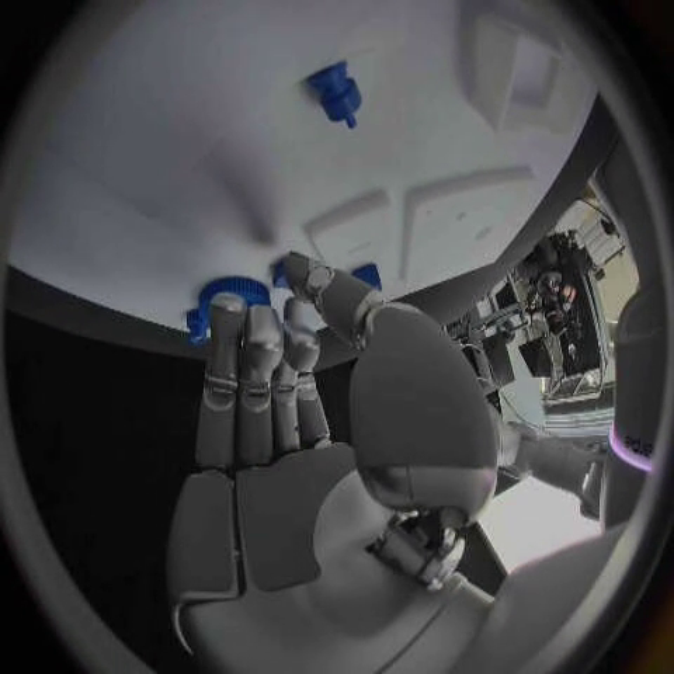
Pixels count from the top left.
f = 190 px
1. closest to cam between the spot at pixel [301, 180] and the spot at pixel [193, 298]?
The spot at pixel [301, 180] sits closer.
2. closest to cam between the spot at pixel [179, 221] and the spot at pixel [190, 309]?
The spot at pixel [179, 221] sits closer.
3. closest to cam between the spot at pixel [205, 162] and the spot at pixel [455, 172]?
The spot at pixel [205, 162] sits closer.
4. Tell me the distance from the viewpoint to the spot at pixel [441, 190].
Close to 0.095m.
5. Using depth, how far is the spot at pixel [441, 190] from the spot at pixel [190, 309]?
Approximately 0.214m.
